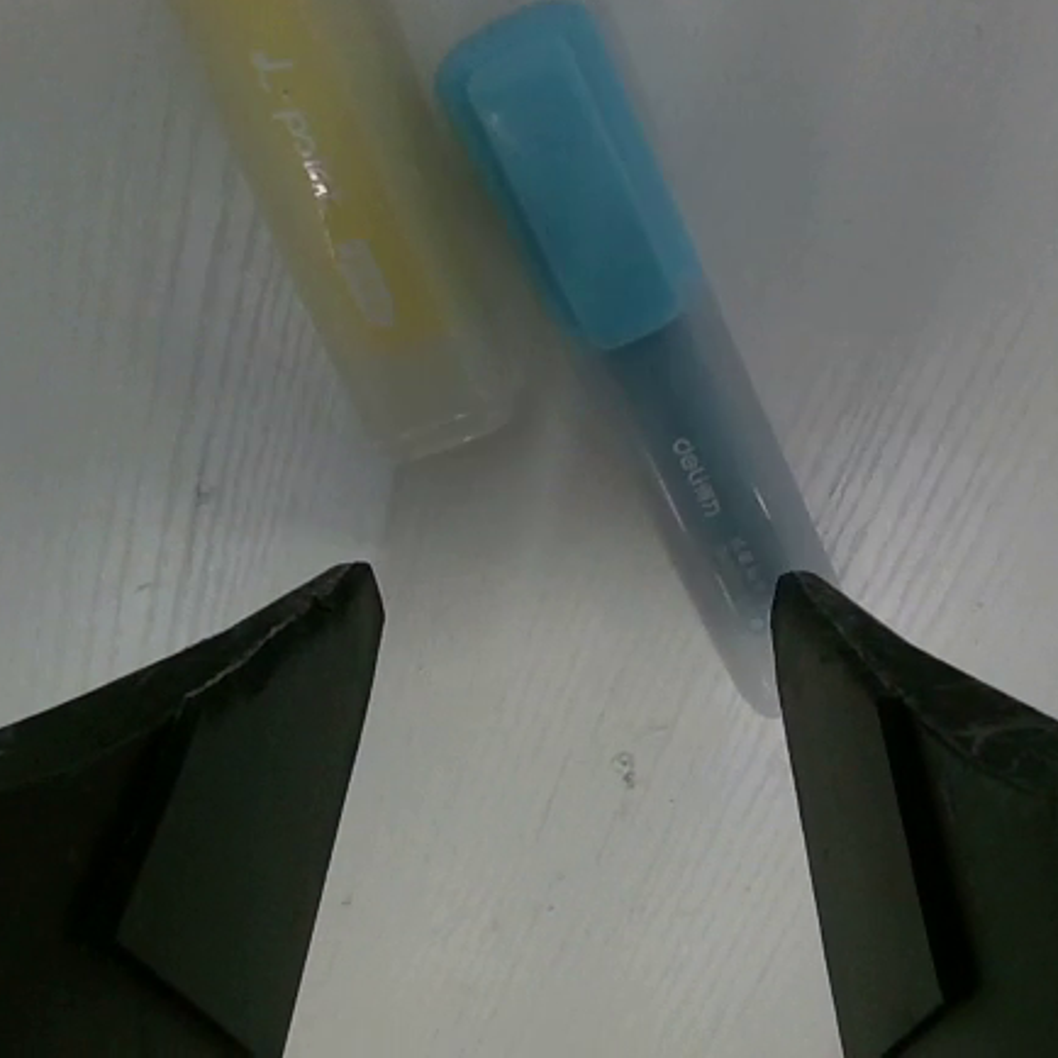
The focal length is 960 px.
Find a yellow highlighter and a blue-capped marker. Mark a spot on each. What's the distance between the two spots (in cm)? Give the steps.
Yellow highlighter: pixel (320, 157), depth: about 13.1 cm
Blue-capped marker: pixel (625, 352), depth: about 15.3 cm
Gap across the image: about 4.9 cm
Depth gap = 15.3 - 13.1 = 2.2 cm
Straight-line distance = sqrt(gap across the image^2 + depth gap^2) = sqrt(4.9^2 + 2.2^2) = 5.4 cm
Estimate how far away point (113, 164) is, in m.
0.14
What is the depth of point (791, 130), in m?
0.15
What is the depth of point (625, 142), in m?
0.14
